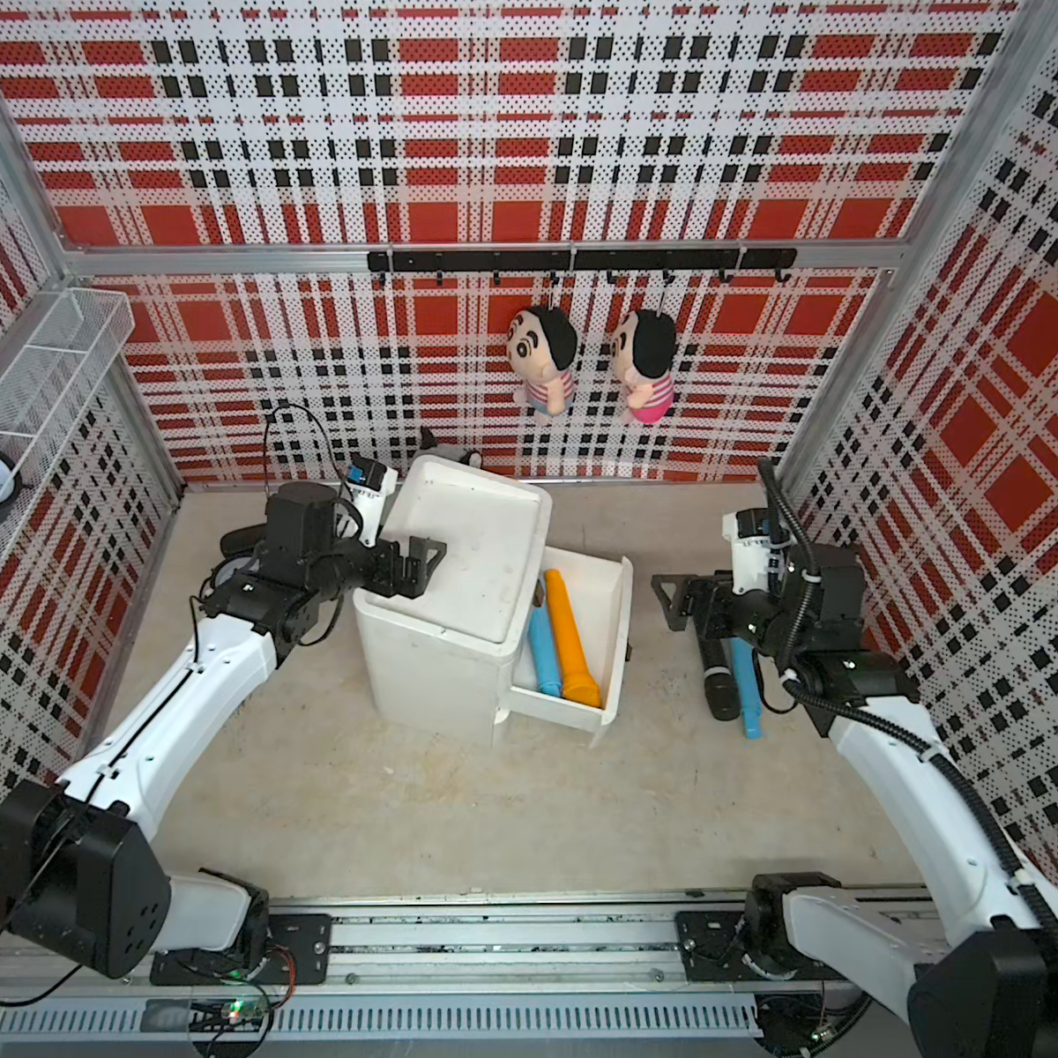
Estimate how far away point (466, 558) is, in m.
0.82
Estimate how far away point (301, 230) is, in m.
0.90
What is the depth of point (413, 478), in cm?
86.5
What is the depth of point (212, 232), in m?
0.90
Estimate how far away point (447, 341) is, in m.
1.05
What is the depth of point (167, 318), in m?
1.00
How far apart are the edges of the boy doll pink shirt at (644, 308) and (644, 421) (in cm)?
16.8
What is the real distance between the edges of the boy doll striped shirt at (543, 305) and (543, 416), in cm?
16.4
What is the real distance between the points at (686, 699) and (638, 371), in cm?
49.3
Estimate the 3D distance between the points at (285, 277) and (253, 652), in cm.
65.3
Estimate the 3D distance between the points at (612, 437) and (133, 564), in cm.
90.6
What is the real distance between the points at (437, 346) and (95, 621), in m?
0.70
